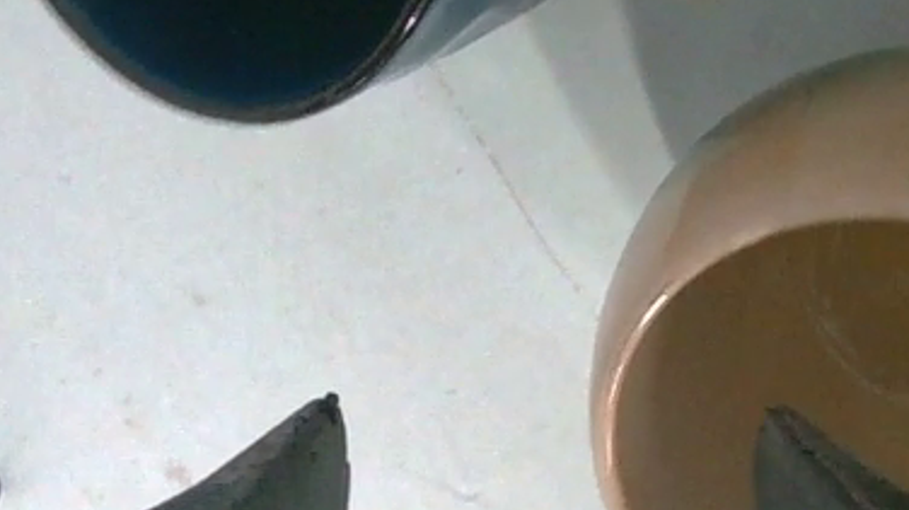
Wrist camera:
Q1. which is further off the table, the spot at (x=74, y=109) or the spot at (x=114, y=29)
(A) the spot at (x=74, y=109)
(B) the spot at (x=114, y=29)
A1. (B) the spot at (x=114, y=29)

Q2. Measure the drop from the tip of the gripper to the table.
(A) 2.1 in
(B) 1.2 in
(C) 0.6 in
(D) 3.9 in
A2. (D) 3.9 in

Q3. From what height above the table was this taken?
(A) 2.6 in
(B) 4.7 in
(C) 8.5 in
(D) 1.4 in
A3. (C) 8.5 in

